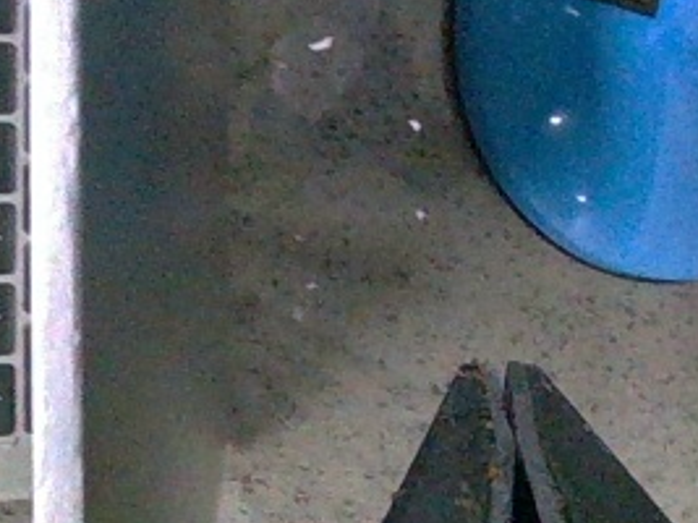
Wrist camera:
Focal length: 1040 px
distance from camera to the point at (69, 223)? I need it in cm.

8.4

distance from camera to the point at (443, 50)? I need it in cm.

29.3

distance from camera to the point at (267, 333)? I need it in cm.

28.3

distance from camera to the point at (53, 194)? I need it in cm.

8.4

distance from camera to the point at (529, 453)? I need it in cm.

8.8

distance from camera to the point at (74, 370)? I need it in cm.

8.6

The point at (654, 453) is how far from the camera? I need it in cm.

32.0

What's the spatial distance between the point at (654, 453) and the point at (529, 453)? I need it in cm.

24.9

